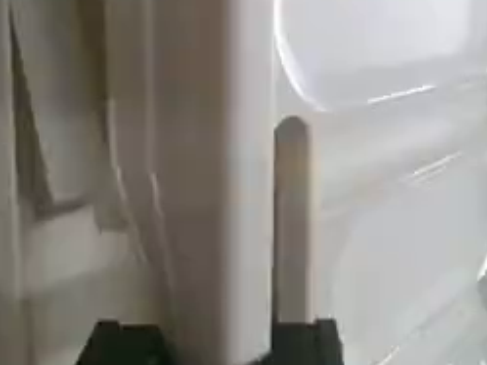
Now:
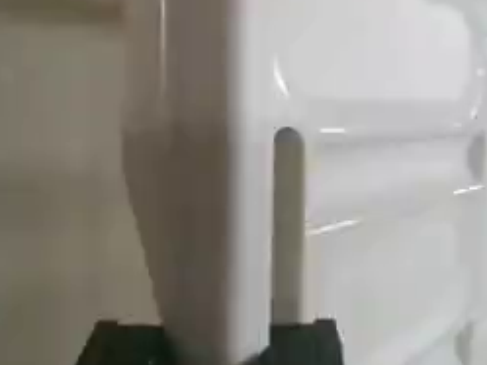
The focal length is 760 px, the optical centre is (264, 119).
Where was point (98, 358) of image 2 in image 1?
on the gripper
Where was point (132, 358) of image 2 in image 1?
on the gripper
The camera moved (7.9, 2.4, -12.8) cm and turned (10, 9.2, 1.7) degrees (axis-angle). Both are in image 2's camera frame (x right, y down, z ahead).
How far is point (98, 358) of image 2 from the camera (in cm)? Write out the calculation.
Match in image 1: it moves with the camera, so can't triangulate
Estimated depth ≈ 12.0 cm
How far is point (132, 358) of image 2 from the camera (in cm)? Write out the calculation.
Match in image 1: it moves with the camera, so can't triangulate
Estimated depth ≈ 12.1 cm
